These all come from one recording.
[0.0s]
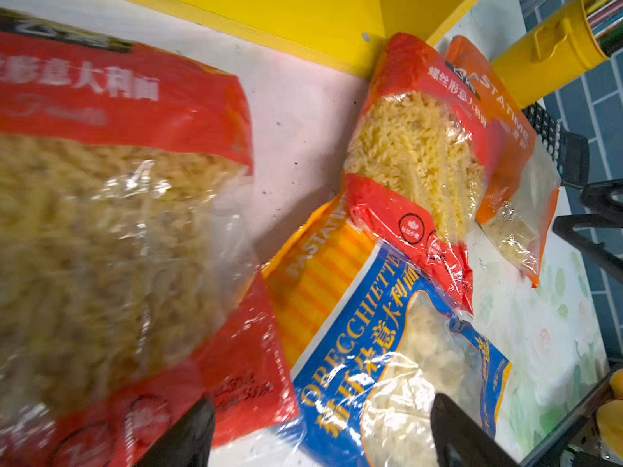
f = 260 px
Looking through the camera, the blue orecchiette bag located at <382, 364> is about 6.3 inches away.
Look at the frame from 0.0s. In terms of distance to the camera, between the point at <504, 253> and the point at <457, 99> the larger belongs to the point at <504, 253>.
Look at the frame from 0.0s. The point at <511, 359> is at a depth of 12.4 inches.
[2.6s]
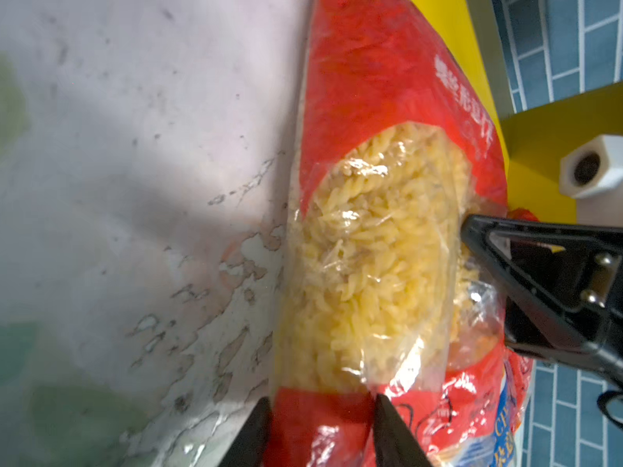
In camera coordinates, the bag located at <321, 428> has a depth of 2.9 inches.
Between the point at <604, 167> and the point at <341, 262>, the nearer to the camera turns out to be the point at <341, 262>.
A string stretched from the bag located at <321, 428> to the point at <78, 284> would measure 3.1 inches.
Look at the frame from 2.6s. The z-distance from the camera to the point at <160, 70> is 3.6 inches.
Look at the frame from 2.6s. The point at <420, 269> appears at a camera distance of 3.9 inches.
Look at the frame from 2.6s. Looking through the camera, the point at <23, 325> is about 2.6 inches away.
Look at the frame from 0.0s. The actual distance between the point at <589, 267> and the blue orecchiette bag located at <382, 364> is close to 24.7 inches.
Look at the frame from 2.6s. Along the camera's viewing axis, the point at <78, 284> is 2.9 inches out.
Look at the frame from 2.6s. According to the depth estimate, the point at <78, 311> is 2.9 inches from the camera.
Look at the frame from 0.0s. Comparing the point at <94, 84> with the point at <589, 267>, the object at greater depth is the point at <589, 267>.
